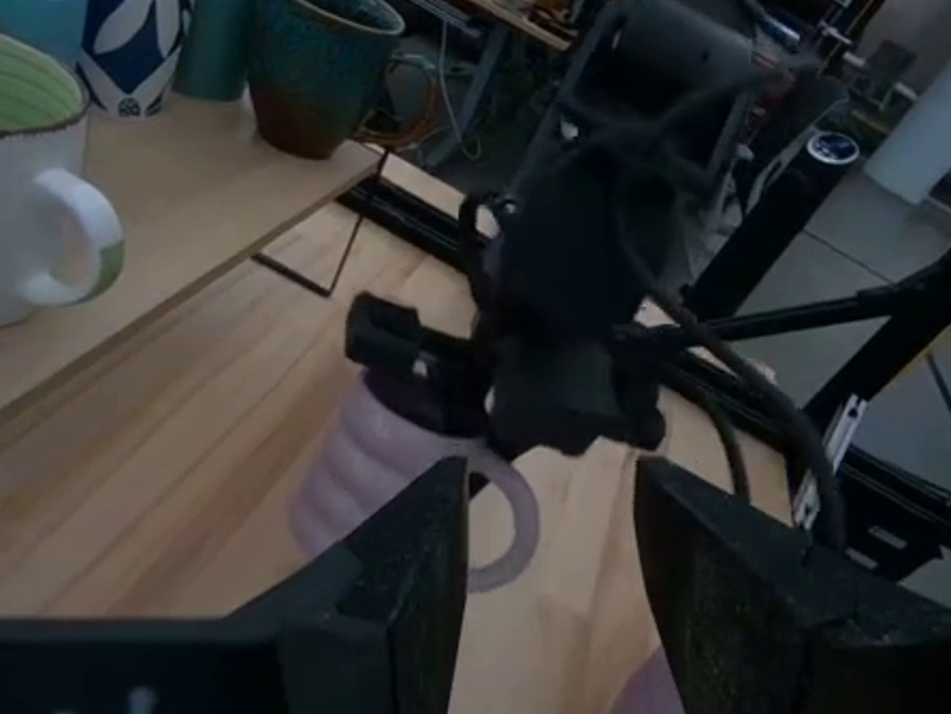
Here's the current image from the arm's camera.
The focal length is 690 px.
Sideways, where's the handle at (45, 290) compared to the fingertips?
Left 19.6 centimeters
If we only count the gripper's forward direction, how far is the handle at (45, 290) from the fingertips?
17.8 centimeters
